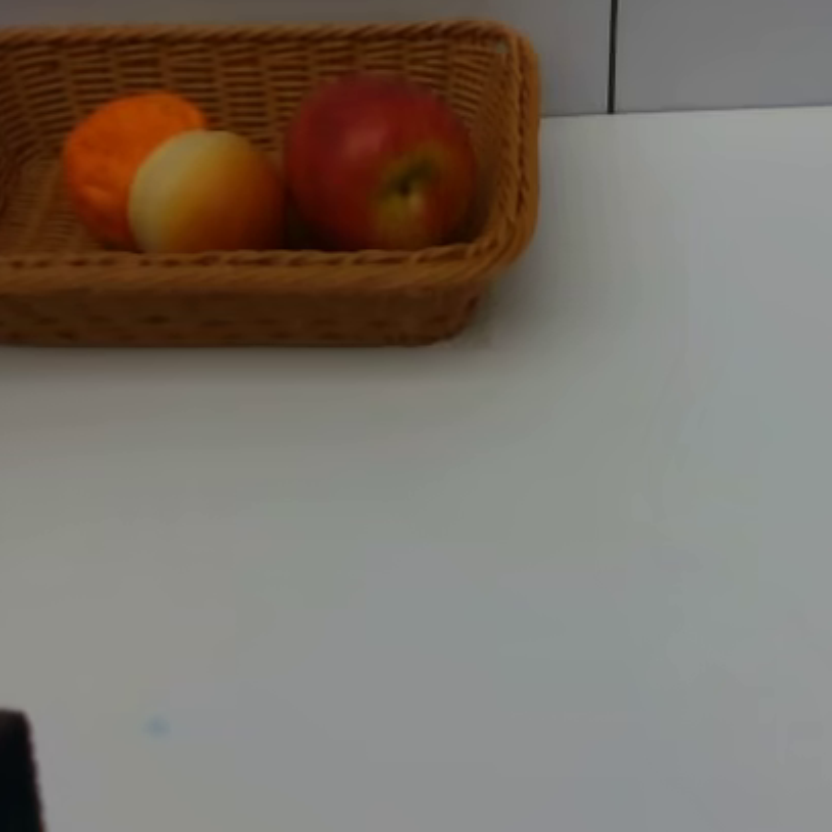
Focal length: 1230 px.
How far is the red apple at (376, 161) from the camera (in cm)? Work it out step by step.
Physical size: about 8.3 cm
Endpoints: (287, 161), (475, 161)
Size in the image = 475 - 287 = 188 px
Distance = focal length * physical size / size in the image = 1230 * 8.3 / 188 = 54.3 cm
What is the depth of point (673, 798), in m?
0.406
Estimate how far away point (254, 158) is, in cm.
54.0
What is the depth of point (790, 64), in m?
0.666
